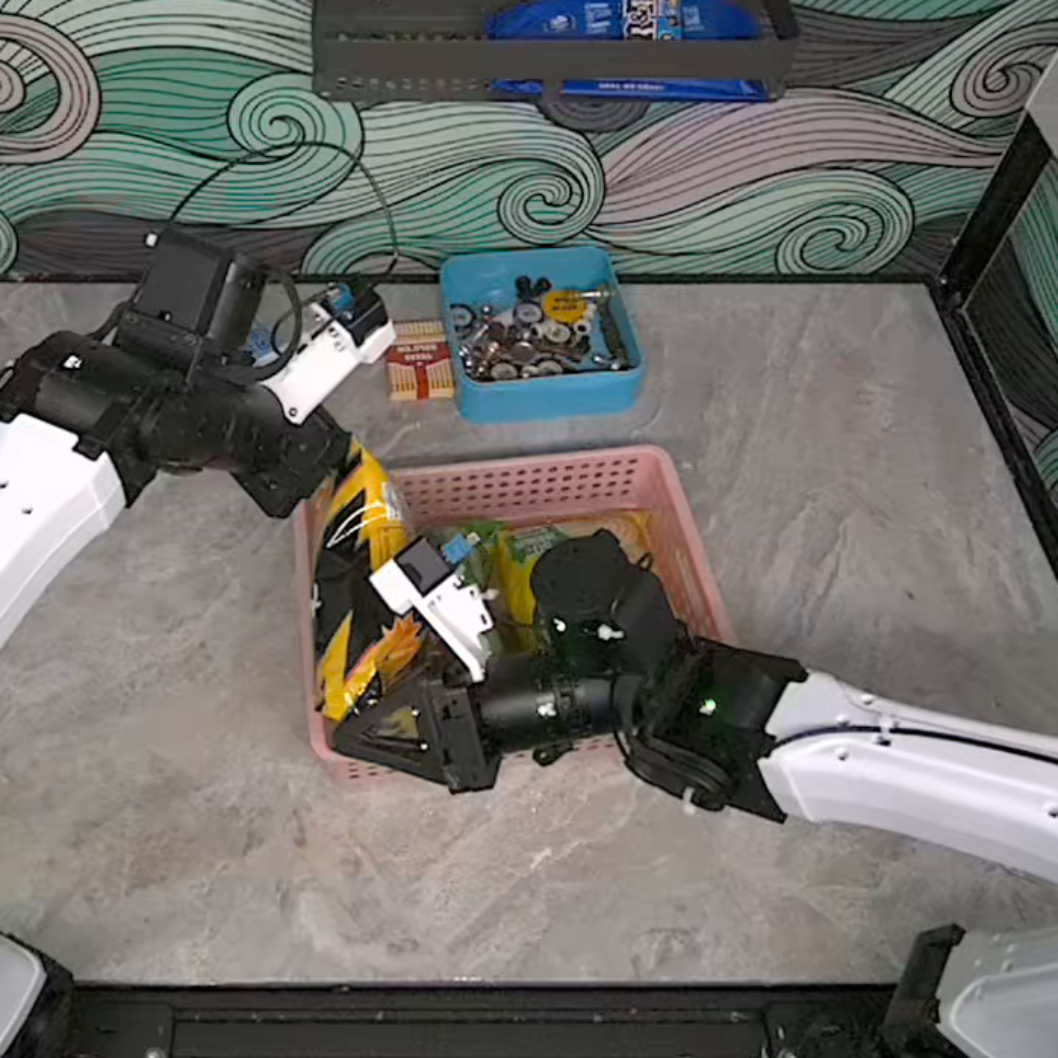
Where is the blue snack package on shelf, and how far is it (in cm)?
(650, 2), 91.5 cm
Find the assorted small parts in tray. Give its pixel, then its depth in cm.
(544, 333), 117.4 cm
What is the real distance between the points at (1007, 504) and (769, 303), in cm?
31.3
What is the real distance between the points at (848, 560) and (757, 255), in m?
0.392
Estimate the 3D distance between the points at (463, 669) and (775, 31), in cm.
62.7
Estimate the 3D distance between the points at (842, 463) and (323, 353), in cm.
64.1
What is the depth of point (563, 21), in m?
0.949
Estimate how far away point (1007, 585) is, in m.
0.995
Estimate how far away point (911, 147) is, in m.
1.154
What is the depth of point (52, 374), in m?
0.536
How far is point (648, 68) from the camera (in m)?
0.904
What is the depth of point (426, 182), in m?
1.185
